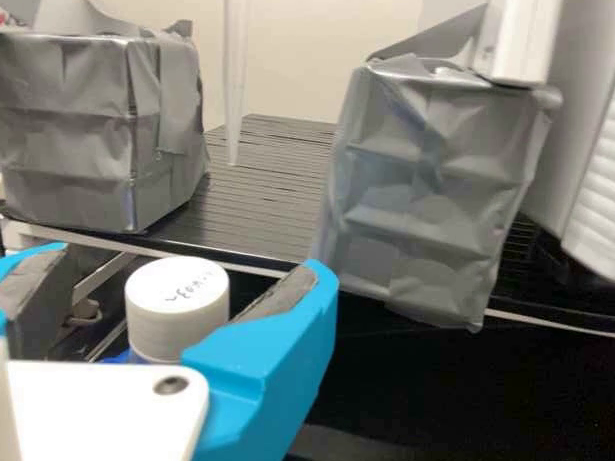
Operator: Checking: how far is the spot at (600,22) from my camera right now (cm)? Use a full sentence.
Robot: In camera coordinates, the spot at (600,22) has a depth of 19.2 centimeters.
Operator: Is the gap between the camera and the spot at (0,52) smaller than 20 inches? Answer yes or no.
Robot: Yes.
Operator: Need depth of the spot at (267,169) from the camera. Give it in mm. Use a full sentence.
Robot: From the viewpoint of this photo, the spot at (267,169) is 443 millimeters away.
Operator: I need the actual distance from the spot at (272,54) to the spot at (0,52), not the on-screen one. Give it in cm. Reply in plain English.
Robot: Straight-line distance, the spot at (272,54) to the spot at (0,52): 58.4 centimeters.
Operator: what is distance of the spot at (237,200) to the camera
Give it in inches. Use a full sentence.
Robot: From the viewpoint of this photo, the spot at (237,200) is 13.9 inches away.
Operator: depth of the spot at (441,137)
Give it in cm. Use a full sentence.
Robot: The spot at (441,137) appears at a camera distance of 18.9 centimeters.
